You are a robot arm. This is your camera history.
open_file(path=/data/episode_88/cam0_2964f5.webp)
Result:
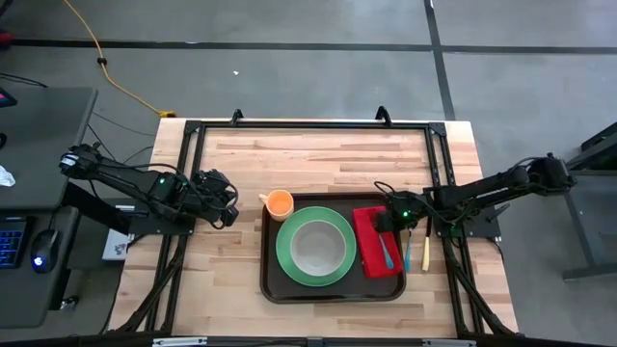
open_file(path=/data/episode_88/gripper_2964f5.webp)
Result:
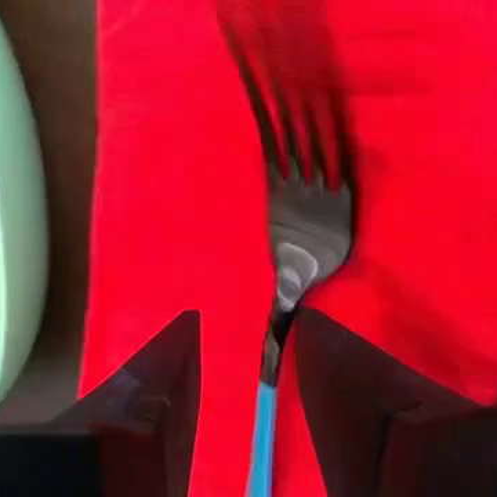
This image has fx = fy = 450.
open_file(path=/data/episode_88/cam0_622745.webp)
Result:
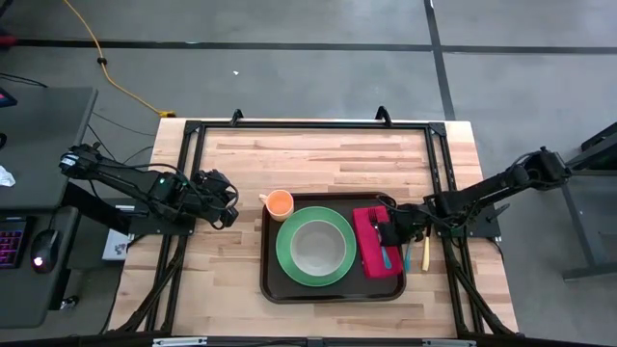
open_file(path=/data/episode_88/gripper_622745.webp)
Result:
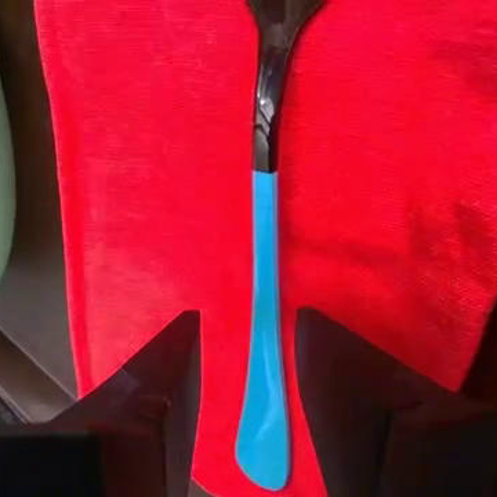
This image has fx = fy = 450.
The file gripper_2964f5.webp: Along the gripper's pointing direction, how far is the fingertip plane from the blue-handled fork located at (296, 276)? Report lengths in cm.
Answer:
0.7cm
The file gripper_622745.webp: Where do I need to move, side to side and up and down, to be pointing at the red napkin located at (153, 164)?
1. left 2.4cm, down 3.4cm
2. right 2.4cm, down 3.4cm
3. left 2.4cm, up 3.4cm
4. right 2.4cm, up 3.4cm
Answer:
3
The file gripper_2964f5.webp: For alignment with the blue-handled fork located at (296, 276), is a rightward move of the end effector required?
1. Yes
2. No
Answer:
1
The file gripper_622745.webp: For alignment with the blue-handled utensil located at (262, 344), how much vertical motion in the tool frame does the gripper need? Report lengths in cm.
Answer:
Down 1.1cm
